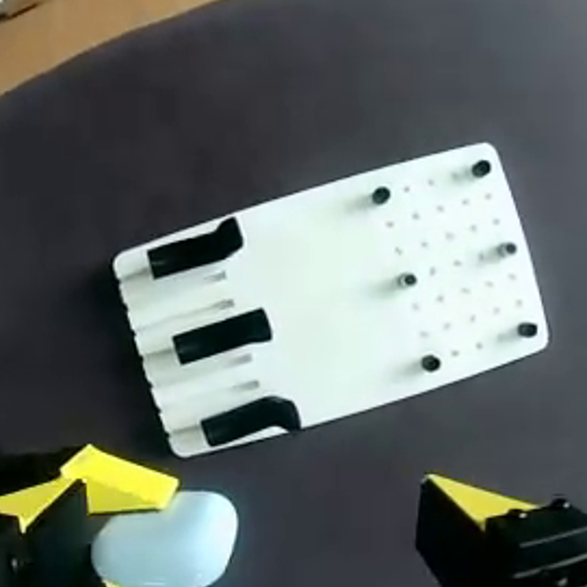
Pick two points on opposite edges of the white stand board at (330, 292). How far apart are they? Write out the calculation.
Real size ≈ 15.7 cm
Edges: (301, 194), (366, 407)
Size in the image = √((366 − 301)² + (407 − 194)²) = 223 px
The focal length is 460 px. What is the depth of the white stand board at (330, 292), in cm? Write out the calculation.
Distance from the camera = focal length × real size ÷ size in the image = 460 × 15.7 ÷ 223 = 32.4 cm
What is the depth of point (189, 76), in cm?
31.7
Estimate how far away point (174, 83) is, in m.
0.319
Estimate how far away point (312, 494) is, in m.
0.332
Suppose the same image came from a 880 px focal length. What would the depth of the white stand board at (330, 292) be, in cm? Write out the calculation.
Distance from the camera = focal length × real size ÷ size in the image = 880 × 15.7 ÷ 223 = 62.0 cm
